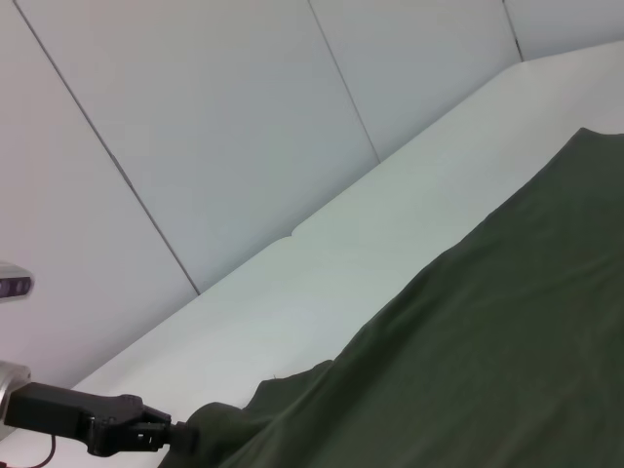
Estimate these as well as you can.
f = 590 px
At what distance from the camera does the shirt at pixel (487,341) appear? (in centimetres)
about 46.2 centimetres
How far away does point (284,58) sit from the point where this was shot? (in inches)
about 35.6 inches
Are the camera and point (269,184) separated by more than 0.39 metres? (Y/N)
Y
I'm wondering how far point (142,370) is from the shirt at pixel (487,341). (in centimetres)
about 43.9 centimetres
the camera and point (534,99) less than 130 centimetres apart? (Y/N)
Y
